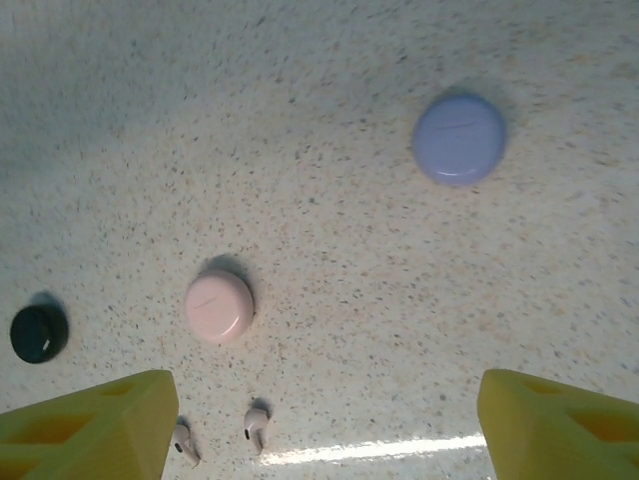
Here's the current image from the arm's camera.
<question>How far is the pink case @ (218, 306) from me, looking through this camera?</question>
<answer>roughly 25.4 cm</answer>
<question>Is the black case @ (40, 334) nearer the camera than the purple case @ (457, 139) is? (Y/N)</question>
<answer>N</answer>
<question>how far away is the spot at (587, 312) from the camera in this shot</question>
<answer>roughly 20.6 cm</answer>
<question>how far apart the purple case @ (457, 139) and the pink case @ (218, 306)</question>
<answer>roughly 17.6 cm</answer>
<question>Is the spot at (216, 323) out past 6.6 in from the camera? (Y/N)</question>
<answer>Y</answer>
